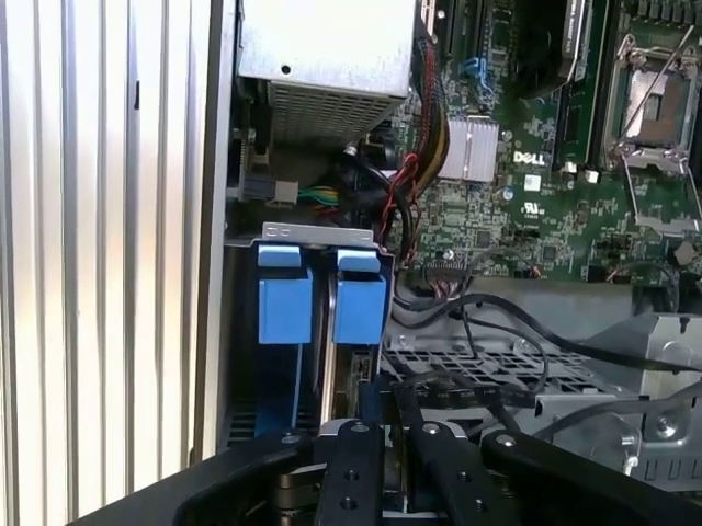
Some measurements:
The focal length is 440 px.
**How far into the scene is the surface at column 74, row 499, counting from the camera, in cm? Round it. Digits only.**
31

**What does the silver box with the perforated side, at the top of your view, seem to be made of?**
Metal

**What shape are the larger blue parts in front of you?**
Roughly rectangular

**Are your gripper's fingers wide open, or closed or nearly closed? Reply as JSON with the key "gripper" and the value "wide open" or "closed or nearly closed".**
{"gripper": "closed or nearly closed"}

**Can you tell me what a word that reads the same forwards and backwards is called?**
A palindrome

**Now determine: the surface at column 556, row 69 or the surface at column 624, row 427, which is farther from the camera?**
surface at column 556, row 69

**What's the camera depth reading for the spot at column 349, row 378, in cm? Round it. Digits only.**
19

